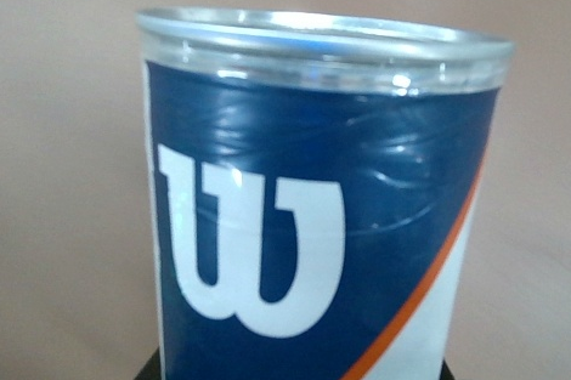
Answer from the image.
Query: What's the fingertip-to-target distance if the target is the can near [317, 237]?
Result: The fingertips are 3.3 in from the can near [317, 237].
